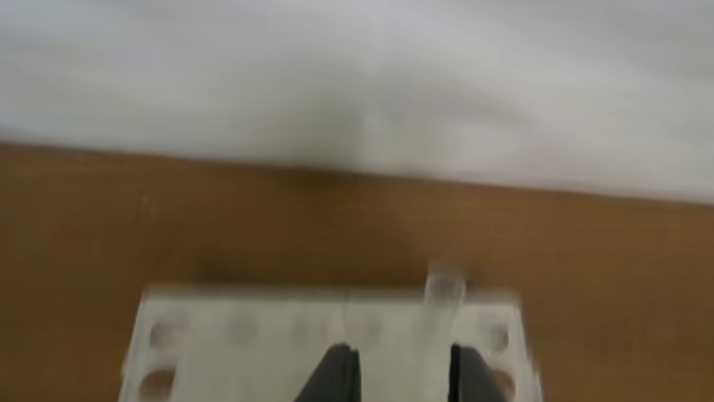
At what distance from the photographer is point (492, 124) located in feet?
1.152

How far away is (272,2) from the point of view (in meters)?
0.293

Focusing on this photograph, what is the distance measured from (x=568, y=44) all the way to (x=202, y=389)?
255 mm

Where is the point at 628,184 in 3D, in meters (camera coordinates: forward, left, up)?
(0.388, -0.199, 0.012)

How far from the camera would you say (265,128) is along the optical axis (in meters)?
0.367

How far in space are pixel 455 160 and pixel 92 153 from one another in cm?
26.0

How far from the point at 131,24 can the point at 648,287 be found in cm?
37.1

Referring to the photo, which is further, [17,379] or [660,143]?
[660,143]

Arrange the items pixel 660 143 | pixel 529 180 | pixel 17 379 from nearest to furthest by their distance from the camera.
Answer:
1. pixel 17 379
2. pixel 660 143
3. pixel 529 180

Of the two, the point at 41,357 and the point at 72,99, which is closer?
the point at 41,357

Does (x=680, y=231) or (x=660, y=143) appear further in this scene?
(x=680, y=231)

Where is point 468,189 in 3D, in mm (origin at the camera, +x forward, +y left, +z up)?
(415, -86, 9)

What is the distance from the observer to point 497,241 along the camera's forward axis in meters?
0.393

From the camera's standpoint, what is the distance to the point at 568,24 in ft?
0.952

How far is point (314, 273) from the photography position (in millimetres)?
370

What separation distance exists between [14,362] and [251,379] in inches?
6.82

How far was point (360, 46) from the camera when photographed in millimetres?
311

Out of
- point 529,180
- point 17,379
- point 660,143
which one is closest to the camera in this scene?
point 17,379

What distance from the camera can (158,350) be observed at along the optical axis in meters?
0.246

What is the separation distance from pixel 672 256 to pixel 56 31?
0.428 m

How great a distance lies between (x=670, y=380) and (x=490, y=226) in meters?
0.156

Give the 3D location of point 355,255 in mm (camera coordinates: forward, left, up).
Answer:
(381, 0, -37)

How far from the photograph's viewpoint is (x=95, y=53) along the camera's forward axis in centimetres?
32.7
